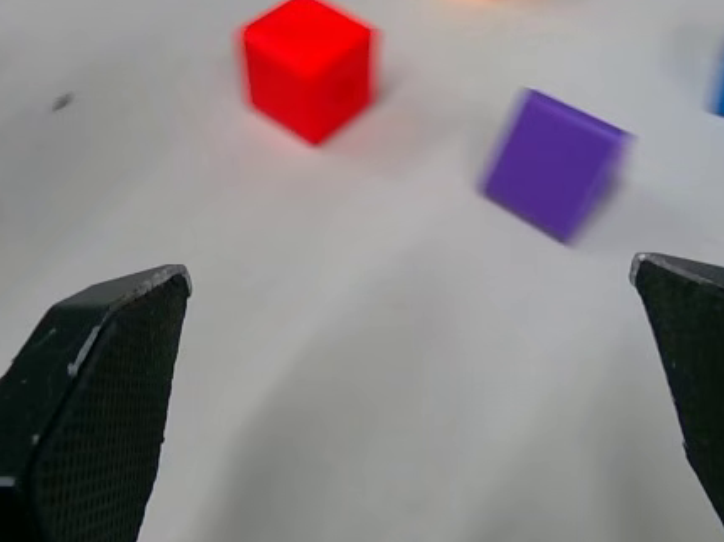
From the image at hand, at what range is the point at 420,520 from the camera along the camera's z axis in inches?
5.34

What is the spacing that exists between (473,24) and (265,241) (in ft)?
0.395

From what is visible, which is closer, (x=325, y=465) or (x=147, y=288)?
(x=147, y=288)

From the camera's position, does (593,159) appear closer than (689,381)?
No

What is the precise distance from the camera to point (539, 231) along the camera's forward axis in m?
0.180

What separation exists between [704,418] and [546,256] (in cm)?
9.3

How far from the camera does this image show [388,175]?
191mm

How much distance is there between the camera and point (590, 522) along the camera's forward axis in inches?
5.01

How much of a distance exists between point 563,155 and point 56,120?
0.492 ft

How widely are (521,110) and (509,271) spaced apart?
0.139ft

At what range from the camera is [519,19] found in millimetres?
237

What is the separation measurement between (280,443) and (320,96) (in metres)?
0.096

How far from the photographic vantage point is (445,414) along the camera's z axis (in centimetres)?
14.8

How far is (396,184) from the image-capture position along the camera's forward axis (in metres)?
0.189

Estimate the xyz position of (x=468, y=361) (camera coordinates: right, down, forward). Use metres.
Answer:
(0.025, 0.021, 0.155)

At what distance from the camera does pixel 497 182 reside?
0.182 meters

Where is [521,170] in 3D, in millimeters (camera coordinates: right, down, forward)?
(43, -27, 177)

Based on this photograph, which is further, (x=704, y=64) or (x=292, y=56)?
(x=704, y=64)

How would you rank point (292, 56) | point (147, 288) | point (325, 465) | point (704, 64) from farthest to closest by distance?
point (704, 64), point (292, 56), point (325, 465), point (147, 288)

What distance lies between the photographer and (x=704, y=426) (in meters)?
0.085

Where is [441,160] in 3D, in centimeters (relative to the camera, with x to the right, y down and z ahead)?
(2.4, -3.3, 19.5)

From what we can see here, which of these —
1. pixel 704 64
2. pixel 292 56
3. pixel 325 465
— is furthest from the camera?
pixel 704 64
